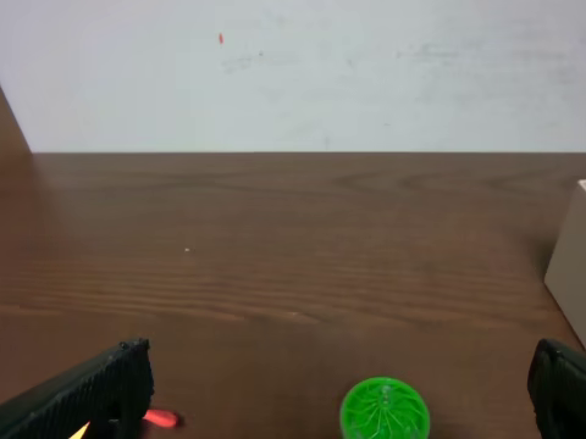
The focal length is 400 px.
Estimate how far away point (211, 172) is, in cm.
56.0
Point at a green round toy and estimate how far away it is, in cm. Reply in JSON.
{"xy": [385, 414], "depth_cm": 22.4}
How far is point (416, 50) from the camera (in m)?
0.52
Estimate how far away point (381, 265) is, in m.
0.38
